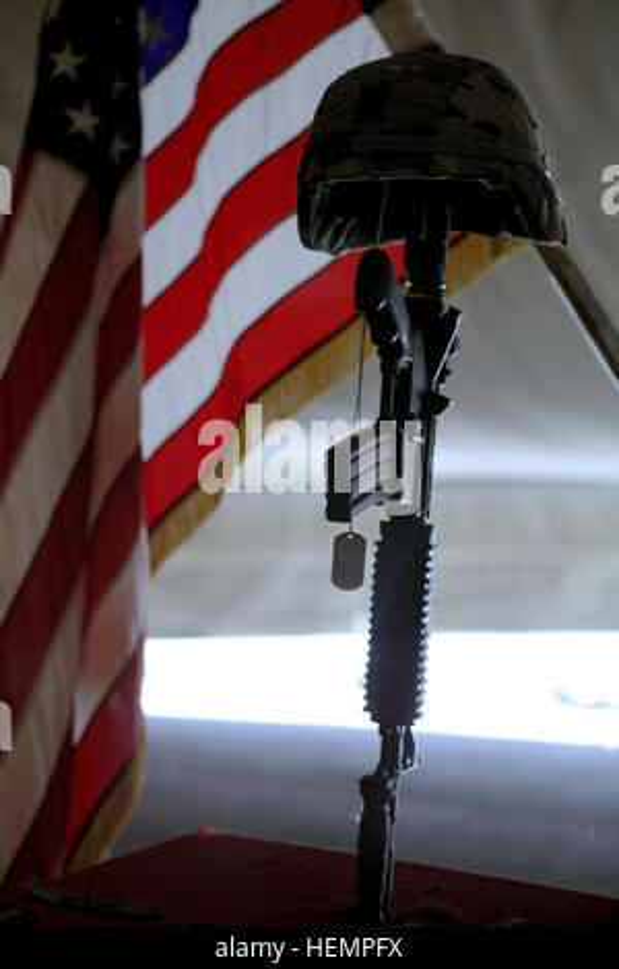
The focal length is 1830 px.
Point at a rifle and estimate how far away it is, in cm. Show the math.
Position in the image: (401, 528)
Edge pixels: (376, 918), (432, 201)
Apparent span = sqrt((432 - 376)**2 + (918 - 201)**2) = 719 px
Real span ~ 72.9 cm
Depth = focal length * real span / apparent span = 1830 * 72.9 / 719 = 185.5 cm
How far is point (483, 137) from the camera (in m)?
1.85
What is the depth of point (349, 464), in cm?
182.9
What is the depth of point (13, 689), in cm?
246.2
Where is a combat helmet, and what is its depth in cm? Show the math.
Position in the image: (424, 155)
Edge pixels: (302, 157), (545, 155)
Apparent span = sqrt((545 - 302)**2 + (157 - 155)**2) = 243 px
Real span ~ 25.0 cm
Depth = focal length * real span / apparent span = 1830 * 25.0 / 243 = 188.3 cm
